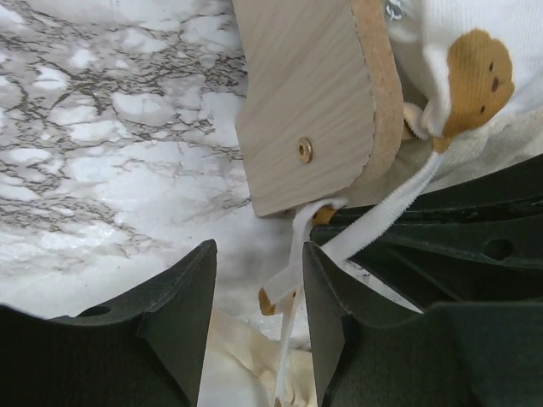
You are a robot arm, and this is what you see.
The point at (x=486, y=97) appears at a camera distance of 127 mm.
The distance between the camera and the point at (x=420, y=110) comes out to 141 mm.
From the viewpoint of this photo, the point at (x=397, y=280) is 169 mm away.
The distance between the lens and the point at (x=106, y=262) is 209 mm.
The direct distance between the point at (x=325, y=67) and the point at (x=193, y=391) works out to 128 mm.
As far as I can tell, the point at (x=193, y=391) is 107 mm from the camera.
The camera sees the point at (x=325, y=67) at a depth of 136 mm.
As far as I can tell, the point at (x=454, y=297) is 151 mm from the camera.
